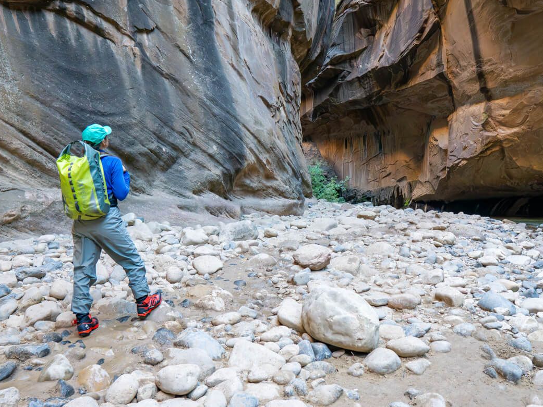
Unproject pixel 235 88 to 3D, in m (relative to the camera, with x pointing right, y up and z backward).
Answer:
(-0.63, 2.04, -5.88)

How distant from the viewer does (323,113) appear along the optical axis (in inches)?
685

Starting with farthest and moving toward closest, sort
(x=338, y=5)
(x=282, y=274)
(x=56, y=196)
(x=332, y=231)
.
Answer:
(x=338, y=5)
(x=332, y=231)
(x=56, y=196)
(x=282, y=274)

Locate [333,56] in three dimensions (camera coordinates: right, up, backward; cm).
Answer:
(283, 667, -1490)

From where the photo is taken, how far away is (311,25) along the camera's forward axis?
9.53 meters

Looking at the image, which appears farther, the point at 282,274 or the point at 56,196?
the point at 56,196

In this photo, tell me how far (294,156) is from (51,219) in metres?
5.85

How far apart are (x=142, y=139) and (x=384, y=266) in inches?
139

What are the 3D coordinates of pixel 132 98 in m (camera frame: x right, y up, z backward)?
(-1.88, 1.43, -4.56)

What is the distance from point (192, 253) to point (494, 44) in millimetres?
10133

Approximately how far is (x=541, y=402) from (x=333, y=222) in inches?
149

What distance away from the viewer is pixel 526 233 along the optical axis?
5.70m

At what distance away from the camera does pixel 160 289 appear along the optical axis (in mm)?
2331

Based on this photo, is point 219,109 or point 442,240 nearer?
point 442,240

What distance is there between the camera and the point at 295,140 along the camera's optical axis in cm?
907

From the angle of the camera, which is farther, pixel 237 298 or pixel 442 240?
pixel 442 240

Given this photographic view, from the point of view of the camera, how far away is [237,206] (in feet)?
17.9

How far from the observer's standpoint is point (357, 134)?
1834 cm

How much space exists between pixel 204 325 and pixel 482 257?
2.80 meters

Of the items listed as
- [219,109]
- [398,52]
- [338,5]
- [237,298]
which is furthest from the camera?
[338,5]

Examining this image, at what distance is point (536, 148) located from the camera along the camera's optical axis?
370 inches

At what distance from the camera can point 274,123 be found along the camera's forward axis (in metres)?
7.22

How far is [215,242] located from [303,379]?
7.55ft
